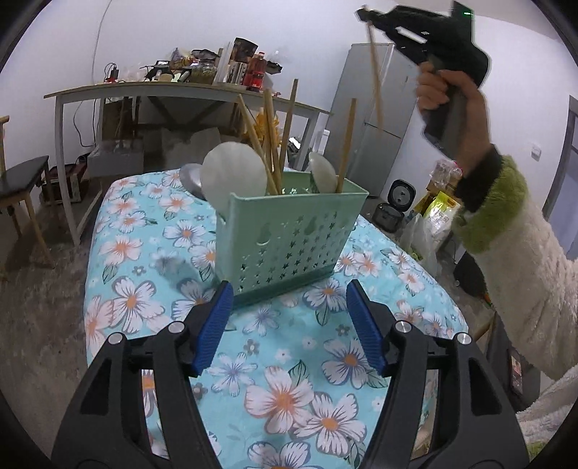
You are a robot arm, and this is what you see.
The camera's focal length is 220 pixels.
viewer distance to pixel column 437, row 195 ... 1498 millimetres.
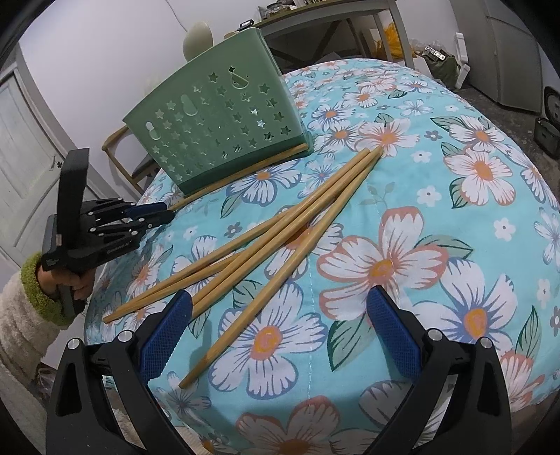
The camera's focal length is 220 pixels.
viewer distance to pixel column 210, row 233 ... 190 millimetres.
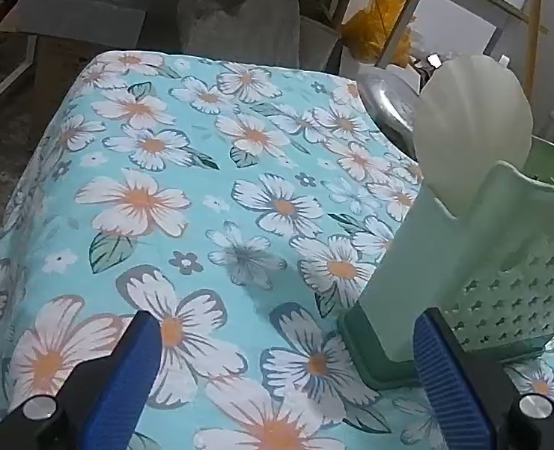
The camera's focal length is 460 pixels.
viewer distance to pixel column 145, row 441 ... 166 millimetres.
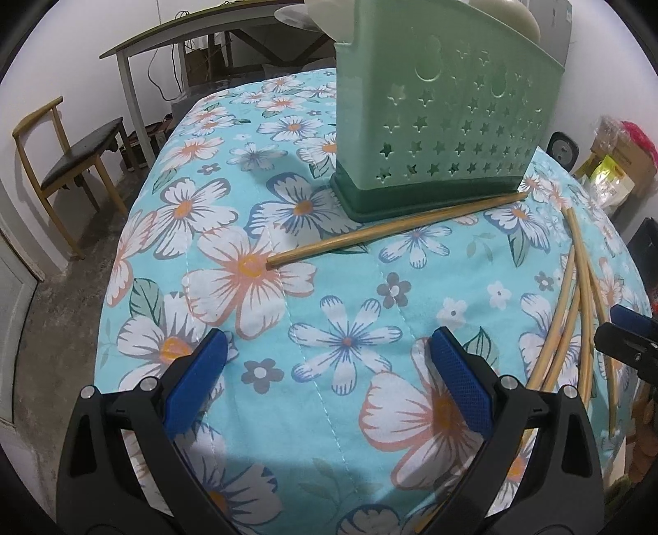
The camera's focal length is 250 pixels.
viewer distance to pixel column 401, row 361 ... 101 millimetres.
